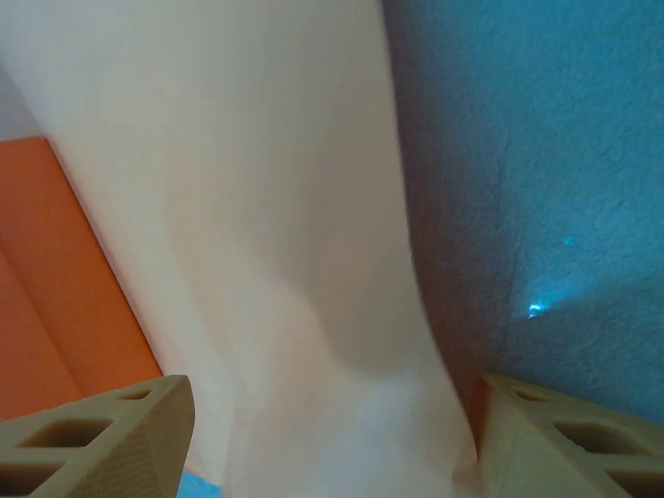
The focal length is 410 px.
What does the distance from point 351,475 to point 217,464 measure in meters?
0.12

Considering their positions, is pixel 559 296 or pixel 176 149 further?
pixel 176 149

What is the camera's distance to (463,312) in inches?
3.71

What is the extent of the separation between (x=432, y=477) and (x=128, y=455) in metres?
0.09

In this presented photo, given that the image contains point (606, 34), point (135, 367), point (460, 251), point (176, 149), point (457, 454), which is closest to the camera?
point (606, 34)

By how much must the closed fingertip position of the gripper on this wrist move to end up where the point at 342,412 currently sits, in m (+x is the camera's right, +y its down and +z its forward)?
(0.004, 0.022, 0.043)

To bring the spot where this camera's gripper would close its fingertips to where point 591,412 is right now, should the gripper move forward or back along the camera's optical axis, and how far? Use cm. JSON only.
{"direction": "back", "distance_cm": 2.1}

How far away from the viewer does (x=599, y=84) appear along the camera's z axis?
0.06 metres

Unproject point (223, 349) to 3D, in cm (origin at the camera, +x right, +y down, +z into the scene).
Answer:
(-4.5, 4.4, 17.4)

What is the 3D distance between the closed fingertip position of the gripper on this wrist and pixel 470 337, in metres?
0.04

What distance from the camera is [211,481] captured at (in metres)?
0.25

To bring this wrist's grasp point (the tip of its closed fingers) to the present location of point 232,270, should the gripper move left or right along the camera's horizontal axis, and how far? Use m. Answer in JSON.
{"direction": "left", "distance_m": 0.036}

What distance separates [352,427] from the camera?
0.450 feet

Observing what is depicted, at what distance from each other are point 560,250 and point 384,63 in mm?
51

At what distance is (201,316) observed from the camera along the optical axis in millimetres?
175

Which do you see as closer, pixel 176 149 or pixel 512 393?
pixel 512 393

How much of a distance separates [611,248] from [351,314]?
67mm

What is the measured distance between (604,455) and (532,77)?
2.40 inches

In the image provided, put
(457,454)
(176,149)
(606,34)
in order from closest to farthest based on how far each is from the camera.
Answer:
(606,34) < (457,454) < (176,149)

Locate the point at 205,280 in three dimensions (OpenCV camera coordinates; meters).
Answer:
(-0.049, 0.014, 0.162)

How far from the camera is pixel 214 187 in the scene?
136 millimetres

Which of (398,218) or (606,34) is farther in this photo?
(398,218)

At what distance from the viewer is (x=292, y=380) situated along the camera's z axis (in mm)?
150

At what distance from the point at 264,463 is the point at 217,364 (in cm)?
5.3

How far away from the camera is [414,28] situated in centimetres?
7.8

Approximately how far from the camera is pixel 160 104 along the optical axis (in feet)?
0.45

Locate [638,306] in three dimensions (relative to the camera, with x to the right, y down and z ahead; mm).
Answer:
(55, 11, 72)
